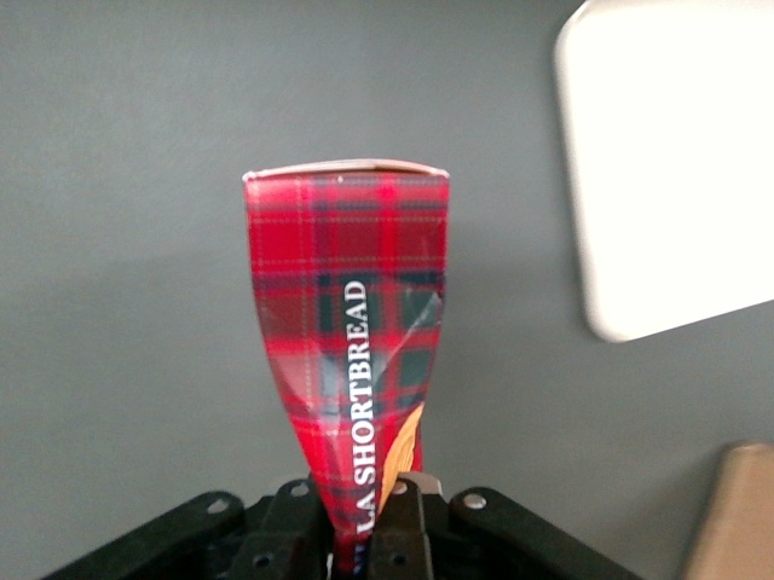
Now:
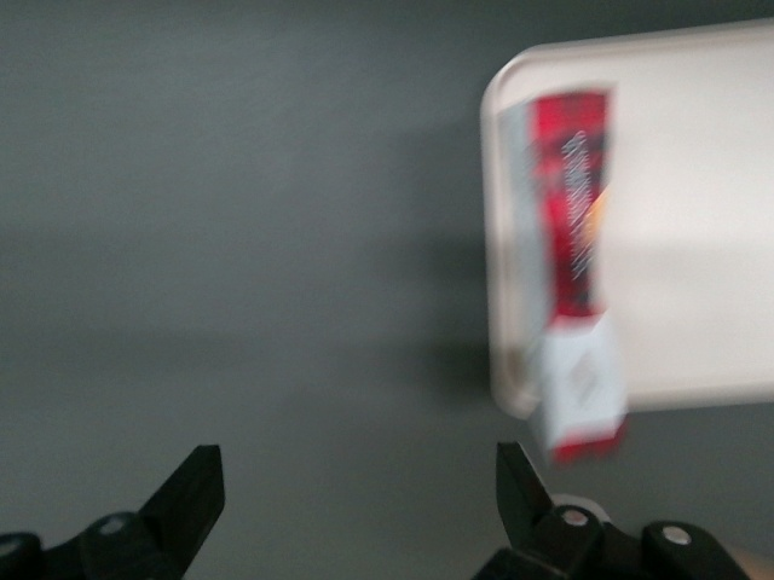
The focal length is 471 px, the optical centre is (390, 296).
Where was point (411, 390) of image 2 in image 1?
[513, 345]
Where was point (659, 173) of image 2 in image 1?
[706, 101]
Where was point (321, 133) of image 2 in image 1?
[401, 95]
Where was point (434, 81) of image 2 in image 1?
[503, 34]
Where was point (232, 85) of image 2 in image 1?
[308, 53]
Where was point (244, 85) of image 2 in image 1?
[320, 52]
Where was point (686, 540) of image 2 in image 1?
on the gripper
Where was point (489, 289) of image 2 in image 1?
[574, 231]
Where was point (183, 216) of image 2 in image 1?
hidden
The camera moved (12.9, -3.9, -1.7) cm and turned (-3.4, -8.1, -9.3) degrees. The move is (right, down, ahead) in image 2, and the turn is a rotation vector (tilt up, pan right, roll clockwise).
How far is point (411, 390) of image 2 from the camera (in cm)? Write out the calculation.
Match in image 1: (513, 345)
Lens distortion: small
With the camera's turn undone = (513, 345) rotated by (3.4, 8.1, 9.3) degrees = (578, 344)
Parallax in x = 578 − 411 = 167 px
Pixels from centre = 578 − 390 = 188 px
Depth = (focal length × move right − pixels from centre × move ahead) ÷ parallax = (471 × 12.9 − 188 × (-1.7)) ÷ 167 = (6075.9 − (-319.6)) ÷ 167 = 6395.5 ÷ 167 = 38.3 cm
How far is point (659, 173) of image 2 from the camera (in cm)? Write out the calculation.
Match in image 1: (706, 101)
Lens distortion: small
With the camera's turn undone = (706, 101) rotated by (3.4, 8.1, 9.3) degrees = (859, 109)
Parallax in x = 859 − 659 = 200 px
Pixels from centre = 859 − 390 = 469 px
Depth = (focal length × move right − pixels from centre × move ahead) ÷ parallax = (471 × 12.9 − 469 × (-1.7)) ÷ 200 = (6075.9 − (-797.3)) ÷ 200 = 6873.2 ÷ 200 = 34.4 cm
